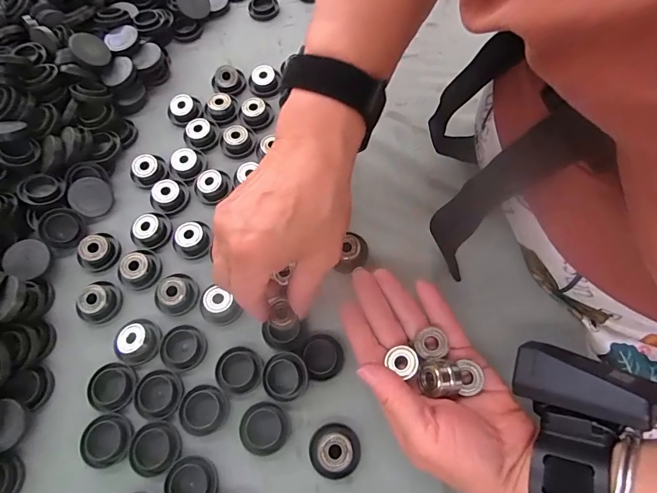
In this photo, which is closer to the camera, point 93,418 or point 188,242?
point 93,418

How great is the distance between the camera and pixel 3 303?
0.948 feet

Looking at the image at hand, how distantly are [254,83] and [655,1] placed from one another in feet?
1.104

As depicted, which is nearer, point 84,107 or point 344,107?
point 344,107

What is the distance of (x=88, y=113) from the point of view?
0.367 m

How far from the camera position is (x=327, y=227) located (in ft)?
0.742

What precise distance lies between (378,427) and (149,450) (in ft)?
0.509

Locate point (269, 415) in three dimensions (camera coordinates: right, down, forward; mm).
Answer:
(-40, 114, 276)

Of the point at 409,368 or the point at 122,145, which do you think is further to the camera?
the point at 122,145

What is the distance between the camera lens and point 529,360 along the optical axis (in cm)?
24.7

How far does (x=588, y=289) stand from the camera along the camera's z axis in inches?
9.93

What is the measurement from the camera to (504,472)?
219 mm

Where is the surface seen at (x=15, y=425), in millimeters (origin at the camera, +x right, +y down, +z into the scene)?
(-209, 120, 273)

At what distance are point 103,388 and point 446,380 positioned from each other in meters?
0.232

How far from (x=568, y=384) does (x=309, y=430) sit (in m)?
0.160

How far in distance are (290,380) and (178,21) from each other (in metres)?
0.385

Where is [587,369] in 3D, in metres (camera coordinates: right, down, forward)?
(0.144, 0.068, 0.226)

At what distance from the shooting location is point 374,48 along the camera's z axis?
0.217 metres

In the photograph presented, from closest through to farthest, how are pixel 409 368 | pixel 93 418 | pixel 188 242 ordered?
pixel 409 368 → pixel 93 418 → pixel 188 242

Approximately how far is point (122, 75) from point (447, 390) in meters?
0.381

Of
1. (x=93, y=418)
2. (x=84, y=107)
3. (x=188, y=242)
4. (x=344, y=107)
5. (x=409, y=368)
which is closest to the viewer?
(x=344, y=107)

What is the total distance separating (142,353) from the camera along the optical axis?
0.293 m

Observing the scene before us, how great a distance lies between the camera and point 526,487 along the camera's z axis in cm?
21.9
